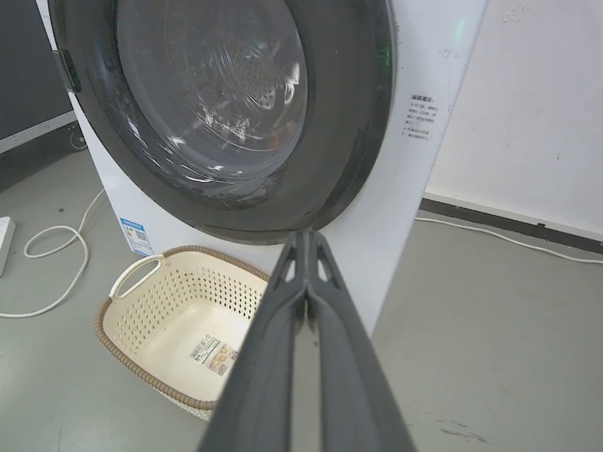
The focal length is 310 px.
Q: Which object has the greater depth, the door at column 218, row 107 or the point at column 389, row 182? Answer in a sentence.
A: The door at column 218, row 107 is farther.
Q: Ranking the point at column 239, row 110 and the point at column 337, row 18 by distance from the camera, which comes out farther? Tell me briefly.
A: Farther: the point at column 239, row 110
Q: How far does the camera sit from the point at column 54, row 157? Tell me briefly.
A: Estimated at 1.208 m.
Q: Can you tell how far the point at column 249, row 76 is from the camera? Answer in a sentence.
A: It's about 0.423 m away.
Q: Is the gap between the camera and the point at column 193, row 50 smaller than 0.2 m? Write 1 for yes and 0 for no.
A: 0
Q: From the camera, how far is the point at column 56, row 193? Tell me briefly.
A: Estimated at 1.016 m.
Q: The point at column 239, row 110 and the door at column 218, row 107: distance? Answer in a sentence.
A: They're about 0.038 m apart.
